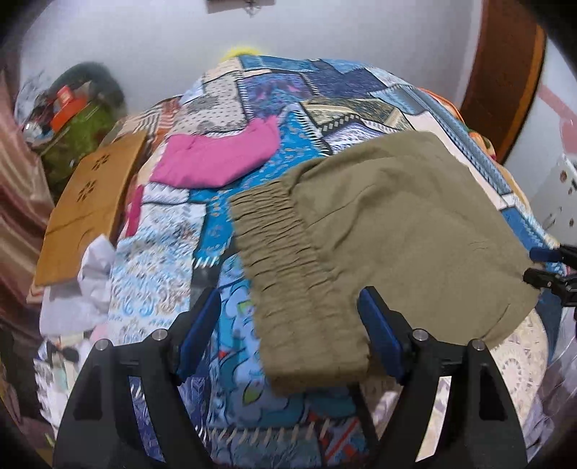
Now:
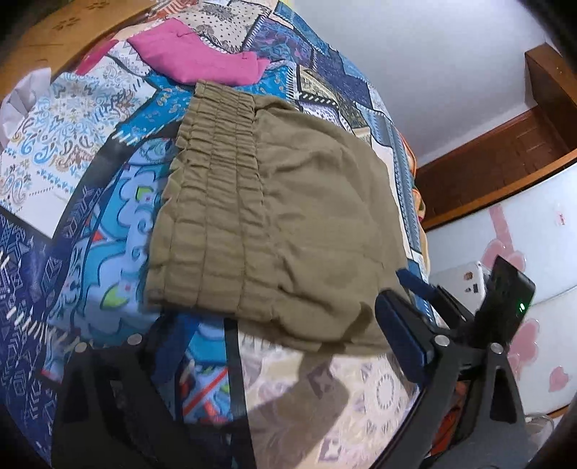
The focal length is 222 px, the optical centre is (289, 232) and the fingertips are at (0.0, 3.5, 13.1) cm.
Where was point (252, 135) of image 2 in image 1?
[300, 223]
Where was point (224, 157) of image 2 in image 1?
[286, 264]
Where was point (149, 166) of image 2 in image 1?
[237, 283]
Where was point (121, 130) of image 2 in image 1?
[199, 257]
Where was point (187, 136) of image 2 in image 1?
[249, 263]
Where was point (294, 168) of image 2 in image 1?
[349, 231]
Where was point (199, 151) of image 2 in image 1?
[265, 271]
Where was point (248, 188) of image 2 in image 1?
[317, 283]
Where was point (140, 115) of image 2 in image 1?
[206, 235]
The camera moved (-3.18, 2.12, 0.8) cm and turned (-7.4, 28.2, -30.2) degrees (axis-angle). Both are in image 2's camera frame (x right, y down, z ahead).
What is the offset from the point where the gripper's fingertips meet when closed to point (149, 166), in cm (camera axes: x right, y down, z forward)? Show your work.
Same point in image 1: (237, 283)
Lens distortion: too large to triangulate
Depth ≈ 13.5 cm
Right of the camera ≈ -10.4 cm
Down from the camera ≈ -4.8 cm
From the fingertips = (right, down, depth) − fingertips = (-10.4, -4.8, 13.5) − (0.0, 3.5, 13.1) = (-10.4, -8.3, 0.4) cm
Between the fingers? no
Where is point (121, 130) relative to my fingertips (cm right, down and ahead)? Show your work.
Same point in image 1: (199, 257)
Lens distortion: too large to triangulate
Depth ≈ 17.0 cm
Right of the camera ≈ -18.3 cm
Down from the camera ≈ -11.0 cm
From the fingertips = (right, down, depth) − fingertips = (-18.3, -11.0, 17.0) − (0.0, 3.5, 13.1) = (-18.3, -14.5, 3.9) cm
Between the fingers? no
